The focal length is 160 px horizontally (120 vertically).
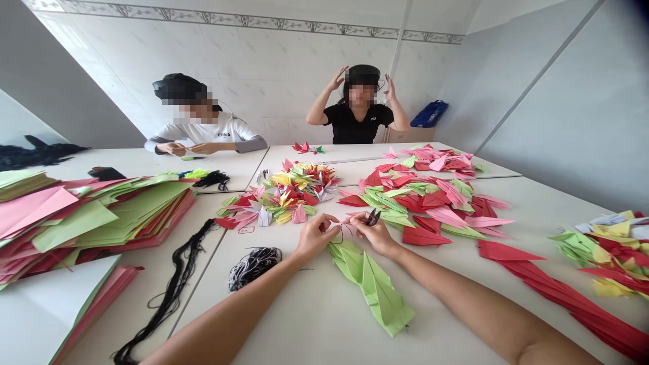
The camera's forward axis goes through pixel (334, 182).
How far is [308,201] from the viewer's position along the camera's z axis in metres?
0.517

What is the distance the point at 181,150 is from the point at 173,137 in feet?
1.223

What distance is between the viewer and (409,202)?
0.495m

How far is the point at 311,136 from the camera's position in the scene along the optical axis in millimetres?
1987

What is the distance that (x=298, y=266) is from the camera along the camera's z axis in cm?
31.0

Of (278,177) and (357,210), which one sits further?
(278,177)

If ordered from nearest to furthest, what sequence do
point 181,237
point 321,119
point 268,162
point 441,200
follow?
1. point 181,237
2. point 441,200
3. point 268,162
4. point 321,119

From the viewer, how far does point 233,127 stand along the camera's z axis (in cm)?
97.2

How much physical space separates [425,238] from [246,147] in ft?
3.369

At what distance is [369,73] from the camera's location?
2.509 feet

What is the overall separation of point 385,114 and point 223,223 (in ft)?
4.023

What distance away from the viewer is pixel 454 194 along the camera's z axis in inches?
20.56

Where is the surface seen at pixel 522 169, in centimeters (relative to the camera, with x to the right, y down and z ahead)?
(151.3, -14.1, 129.0)

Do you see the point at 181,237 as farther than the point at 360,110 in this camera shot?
No

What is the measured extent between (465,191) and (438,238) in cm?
32.0

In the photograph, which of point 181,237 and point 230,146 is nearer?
point 181,237

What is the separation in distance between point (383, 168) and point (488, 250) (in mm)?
511

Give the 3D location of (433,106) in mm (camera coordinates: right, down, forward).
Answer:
(1134, -1168, 1836)

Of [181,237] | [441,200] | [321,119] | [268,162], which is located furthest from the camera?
[321,119]

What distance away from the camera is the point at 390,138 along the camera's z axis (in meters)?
2.107

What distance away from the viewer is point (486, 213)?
0.480 m

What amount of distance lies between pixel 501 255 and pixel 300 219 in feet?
1.640

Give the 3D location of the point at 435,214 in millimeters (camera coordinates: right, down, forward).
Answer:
(296, 124, 472)
